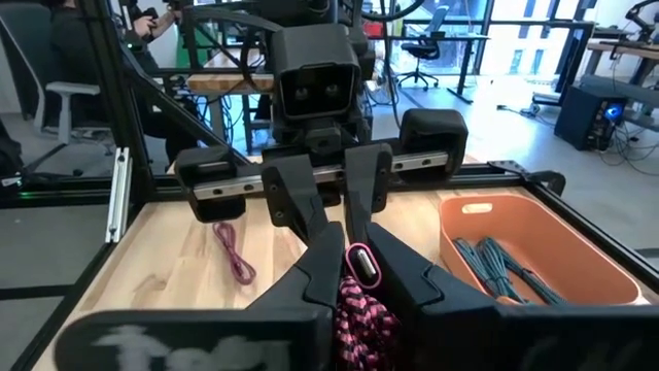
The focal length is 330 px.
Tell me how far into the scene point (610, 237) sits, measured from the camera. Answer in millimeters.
The depth is 505 mm.
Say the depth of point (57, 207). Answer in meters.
That's 0.604 m.
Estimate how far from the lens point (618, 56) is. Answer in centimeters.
That's 302.7 cm.
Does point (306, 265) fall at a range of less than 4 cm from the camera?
No.
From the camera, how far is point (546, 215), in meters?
Depth: 0.444 m.
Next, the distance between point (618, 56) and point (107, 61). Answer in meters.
Straight line: 4.018 m.
